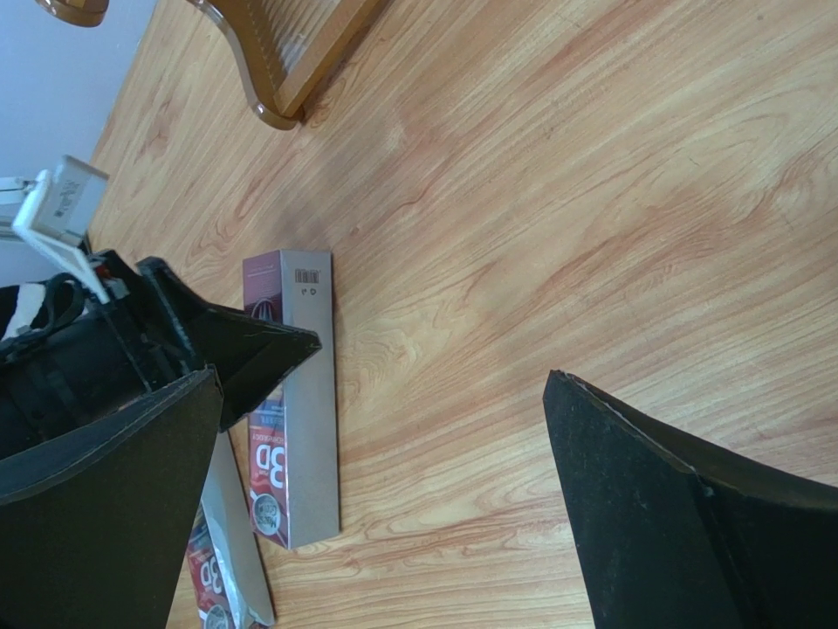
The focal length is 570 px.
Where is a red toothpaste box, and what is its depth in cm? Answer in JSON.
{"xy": [286, 276], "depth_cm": 36.7}
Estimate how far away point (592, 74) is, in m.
0.249
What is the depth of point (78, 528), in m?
0.081
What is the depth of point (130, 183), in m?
0.729
